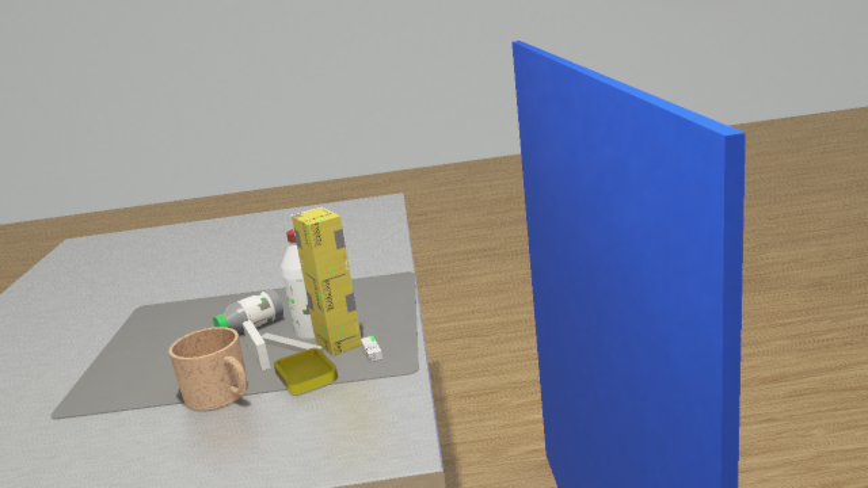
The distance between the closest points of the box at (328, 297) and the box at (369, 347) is 0.7 cm.
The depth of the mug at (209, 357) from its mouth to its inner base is 7.6 cm.
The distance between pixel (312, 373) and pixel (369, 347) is 8.9 cm.
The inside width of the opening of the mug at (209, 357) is 8.3 cm.
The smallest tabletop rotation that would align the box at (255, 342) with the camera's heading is 23°.
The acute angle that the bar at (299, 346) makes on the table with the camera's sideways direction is 35°.
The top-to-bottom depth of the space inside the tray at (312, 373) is 0.9 cm.
